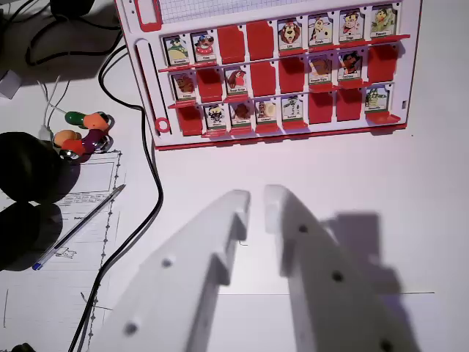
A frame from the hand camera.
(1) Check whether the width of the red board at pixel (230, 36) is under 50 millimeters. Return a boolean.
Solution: True
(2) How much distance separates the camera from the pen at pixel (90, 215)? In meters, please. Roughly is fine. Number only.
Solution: 0.32
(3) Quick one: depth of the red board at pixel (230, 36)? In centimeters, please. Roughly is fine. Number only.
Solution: 27
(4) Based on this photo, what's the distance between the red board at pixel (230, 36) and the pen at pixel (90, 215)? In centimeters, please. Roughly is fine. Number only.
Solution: 27
